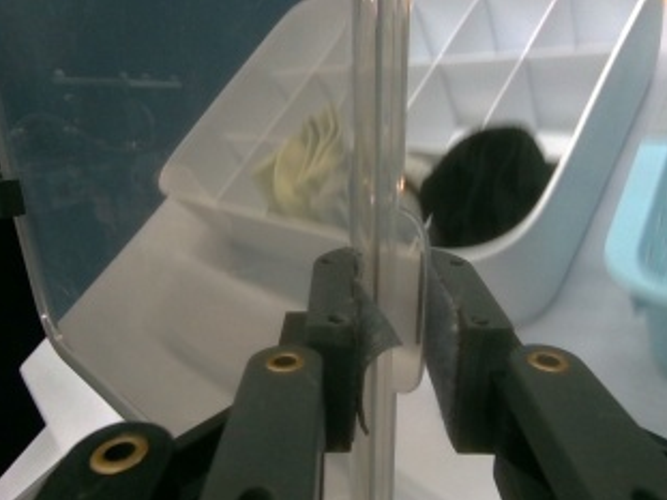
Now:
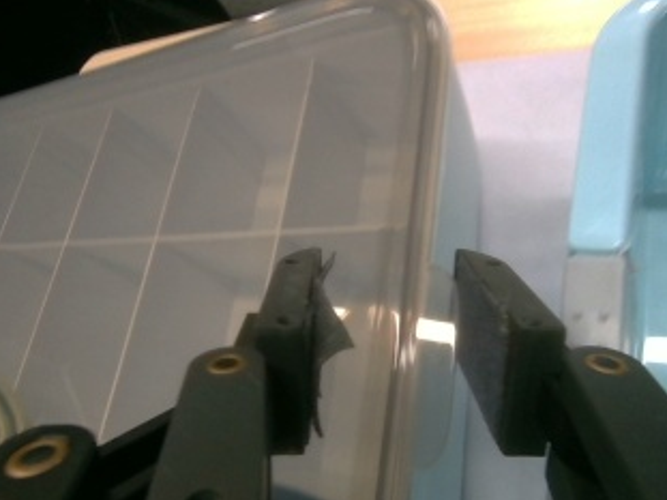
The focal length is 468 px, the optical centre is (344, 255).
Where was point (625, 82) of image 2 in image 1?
out of view
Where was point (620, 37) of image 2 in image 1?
out of view
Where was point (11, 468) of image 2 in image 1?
on the gripper
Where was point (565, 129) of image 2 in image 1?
out of view
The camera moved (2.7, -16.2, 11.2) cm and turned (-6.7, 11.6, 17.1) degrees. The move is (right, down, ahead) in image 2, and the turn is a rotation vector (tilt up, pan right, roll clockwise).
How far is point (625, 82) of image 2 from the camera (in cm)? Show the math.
Match in image 1: out of view, so can't triangulate
Depth by eye ≈ 9.9 cm
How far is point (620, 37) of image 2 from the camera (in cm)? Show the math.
Match in image 1: out of view, so can't triangulate
Depth by eye ≈ 10.3 cm
